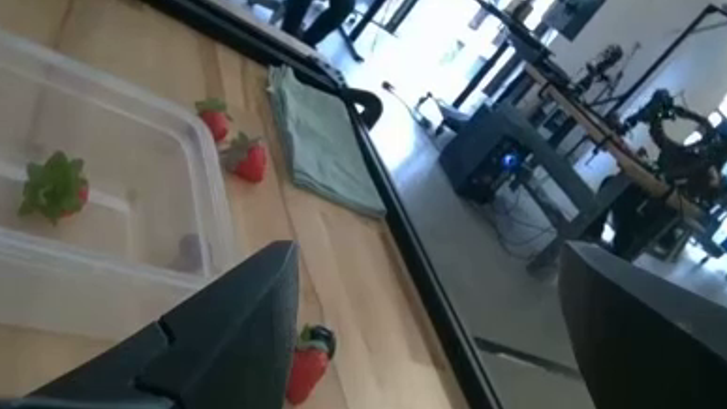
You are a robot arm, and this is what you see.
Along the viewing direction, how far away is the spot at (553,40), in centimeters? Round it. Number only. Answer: 379
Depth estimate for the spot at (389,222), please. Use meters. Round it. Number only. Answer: 0.68
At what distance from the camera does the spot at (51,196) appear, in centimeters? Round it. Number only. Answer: 37
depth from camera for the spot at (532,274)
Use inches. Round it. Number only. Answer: 133
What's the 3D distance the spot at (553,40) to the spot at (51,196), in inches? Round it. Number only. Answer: 151
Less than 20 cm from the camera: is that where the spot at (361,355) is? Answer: no
